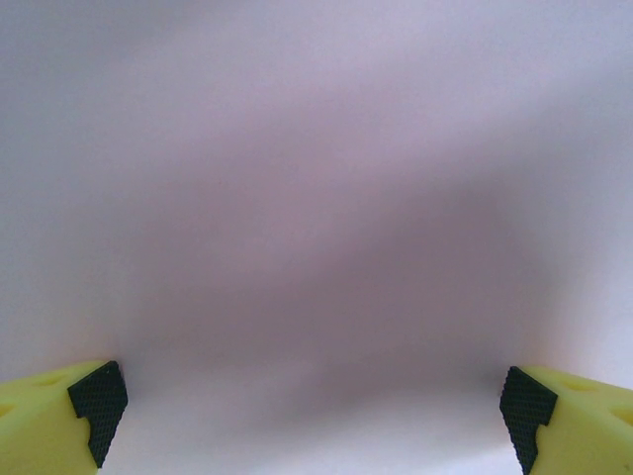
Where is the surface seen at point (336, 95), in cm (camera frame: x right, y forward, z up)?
(0.6, 8.3, 3.1)

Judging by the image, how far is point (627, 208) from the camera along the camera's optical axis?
0.290ft

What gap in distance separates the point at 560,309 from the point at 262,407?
0.08 metres

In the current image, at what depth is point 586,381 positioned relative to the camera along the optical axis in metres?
0.08

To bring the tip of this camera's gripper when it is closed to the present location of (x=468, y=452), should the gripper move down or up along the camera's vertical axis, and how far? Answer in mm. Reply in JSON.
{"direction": "down", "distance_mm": 21}

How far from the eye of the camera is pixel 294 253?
0.09 meters

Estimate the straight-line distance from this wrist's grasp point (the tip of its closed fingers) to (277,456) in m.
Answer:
0.02

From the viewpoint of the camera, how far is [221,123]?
0.08 m

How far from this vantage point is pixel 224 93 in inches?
3.24

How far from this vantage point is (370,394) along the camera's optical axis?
0.317 ft

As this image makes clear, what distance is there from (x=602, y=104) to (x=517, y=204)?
2.7 cm

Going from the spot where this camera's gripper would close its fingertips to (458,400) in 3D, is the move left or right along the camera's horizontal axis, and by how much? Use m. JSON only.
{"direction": "right", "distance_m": 0.037}

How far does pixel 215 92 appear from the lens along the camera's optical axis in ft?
0.27

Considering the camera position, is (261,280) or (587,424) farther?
(261,280)

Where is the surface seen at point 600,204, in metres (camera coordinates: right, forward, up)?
(0.067, 0.088, 0.008)

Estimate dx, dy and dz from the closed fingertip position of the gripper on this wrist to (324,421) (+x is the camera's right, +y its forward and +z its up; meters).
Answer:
(0.003, 0.004, -0.011)

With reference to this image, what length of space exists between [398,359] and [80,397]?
0.07m

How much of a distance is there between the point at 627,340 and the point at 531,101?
6.4 cm

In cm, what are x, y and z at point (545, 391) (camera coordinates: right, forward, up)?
(4.7, 7.7, -3.0)

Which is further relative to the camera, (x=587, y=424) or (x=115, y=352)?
(x=115, y=352)

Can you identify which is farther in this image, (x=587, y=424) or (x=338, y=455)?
(x=338, y=455)

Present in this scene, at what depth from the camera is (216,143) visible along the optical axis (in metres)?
0.08

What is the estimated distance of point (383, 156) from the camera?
85 millimetres

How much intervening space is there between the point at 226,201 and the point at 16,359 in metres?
0.07
